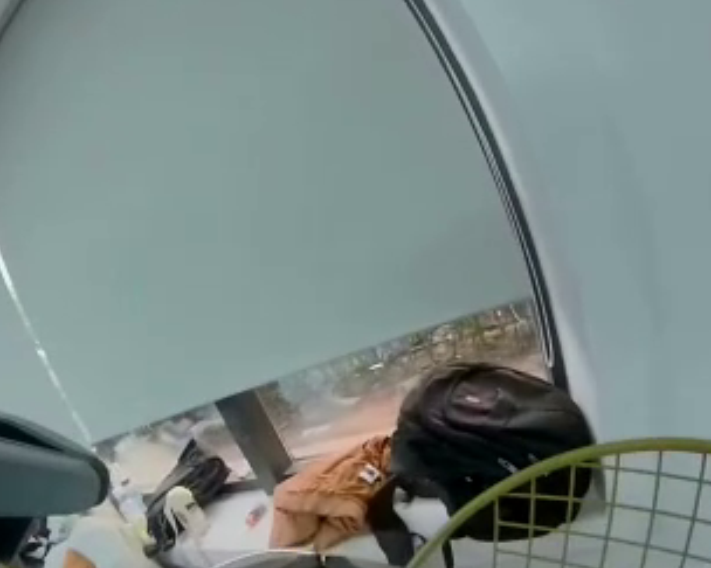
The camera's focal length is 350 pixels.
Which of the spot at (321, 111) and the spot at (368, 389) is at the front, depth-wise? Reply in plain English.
It looks like the spot at (321, 111) is nearer.

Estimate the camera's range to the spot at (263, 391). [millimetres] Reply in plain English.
1131 mm.

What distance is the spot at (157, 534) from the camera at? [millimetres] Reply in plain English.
913 mm, roughly.

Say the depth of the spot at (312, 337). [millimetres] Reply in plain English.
The camera is 840 mm from the spot at (312, 337).

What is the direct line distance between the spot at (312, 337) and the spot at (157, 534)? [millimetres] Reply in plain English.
Roughly 918 mm in a straight line.

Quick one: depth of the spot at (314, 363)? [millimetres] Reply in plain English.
Close to 847 mm.

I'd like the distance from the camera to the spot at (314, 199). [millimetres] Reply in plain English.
791 mm from the camera.

